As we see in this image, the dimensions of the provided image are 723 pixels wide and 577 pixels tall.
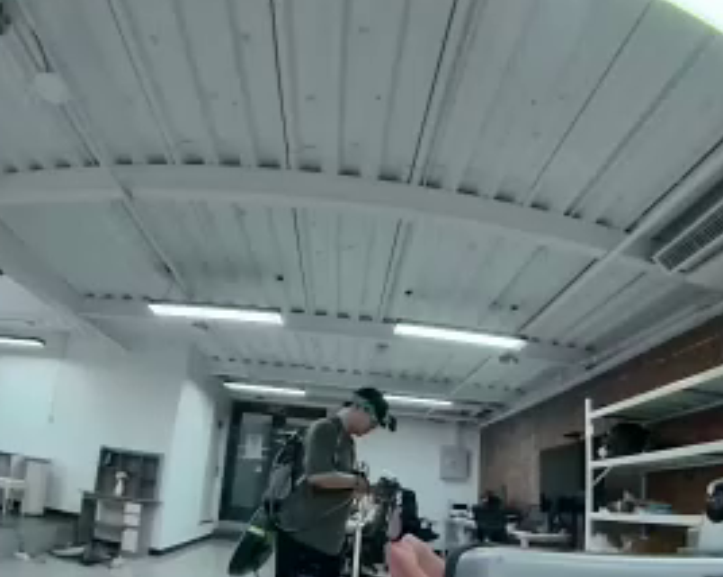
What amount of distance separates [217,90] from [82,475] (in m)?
5.08

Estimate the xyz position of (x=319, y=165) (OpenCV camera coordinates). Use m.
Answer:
(-0.263, -0.780, 2.655)

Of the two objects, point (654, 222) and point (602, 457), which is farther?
point (602, 457)

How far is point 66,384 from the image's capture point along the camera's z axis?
5.00 m

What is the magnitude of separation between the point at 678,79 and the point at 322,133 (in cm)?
187.6

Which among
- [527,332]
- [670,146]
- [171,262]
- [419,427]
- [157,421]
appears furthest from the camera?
[419,427]

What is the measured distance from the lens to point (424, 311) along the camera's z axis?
4174mm

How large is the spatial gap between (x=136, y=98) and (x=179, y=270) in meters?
1.95

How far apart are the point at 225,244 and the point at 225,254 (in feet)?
0.61

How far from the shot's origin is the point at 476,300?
3864 mm

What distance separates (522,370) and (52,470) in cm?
662.4

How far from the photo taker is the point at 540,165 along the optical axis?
7.806 feet

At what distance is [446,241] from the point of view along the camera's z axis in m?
3.12

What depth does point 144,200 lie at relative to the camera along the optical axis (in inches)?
118.92

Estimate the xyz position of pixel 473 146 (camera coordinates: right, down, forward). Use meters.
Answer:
(0.629, -0.840, 2.371)

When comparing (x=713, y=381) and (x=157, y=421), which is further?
(x=157, y=421)

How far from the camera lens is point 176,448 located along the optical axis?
5.04m

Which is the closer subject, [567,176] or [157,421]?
[567,176]

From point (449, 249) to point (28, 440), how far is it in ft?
19.59

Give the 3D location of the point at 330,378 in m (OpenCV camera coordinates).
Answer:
(-0.475, 1.326, 5.971)

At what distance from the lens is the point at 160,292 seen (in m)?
4.33

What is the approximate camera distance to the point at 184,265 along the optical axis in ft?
12.57

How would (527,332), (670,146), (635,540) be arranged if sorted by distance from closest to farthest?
(670,146), (635,540), (527,332)
